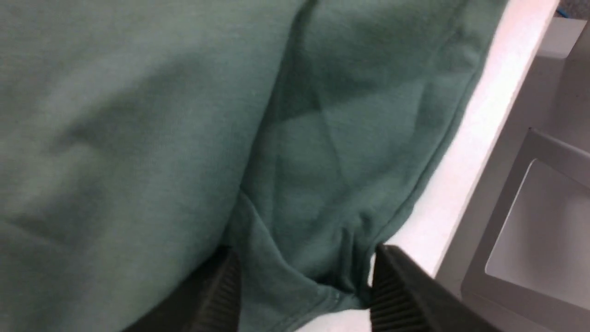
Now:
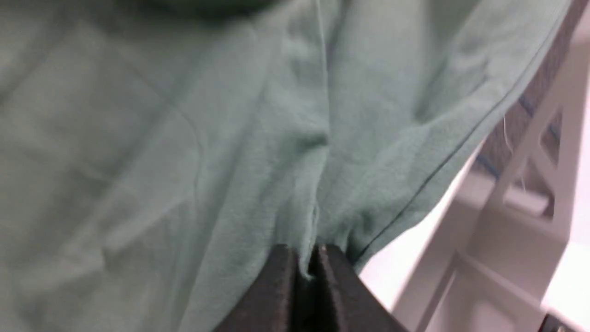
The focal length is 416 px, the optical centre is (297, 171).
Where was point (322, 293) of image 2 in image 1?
on the gripper
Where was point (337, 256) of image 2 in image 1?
on the gripper
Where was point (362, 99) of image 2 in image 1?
out of view
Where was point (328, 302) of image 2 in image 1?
on the gripper
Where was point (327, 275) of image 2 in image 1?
on the gripper
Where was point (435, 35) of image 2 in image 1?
out of view
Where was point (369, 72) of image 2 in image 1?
out of view
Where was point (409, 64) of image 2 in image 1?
out of view
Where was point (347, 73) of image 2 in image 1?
out of view
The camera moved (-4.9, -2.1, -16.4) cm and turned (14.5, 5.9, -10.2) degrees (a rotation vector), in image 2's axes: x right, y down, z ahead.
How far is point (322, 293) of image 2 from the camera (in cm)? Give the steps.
In image 1: it moves with the camera, so can't triangulate
Depth by eye ≈ 9.5 cm
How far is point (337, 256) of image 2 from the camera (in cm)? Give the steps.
In image 1: it moves with the camera, so can't triangulate
Depth by eye ≈ 10.7 cm
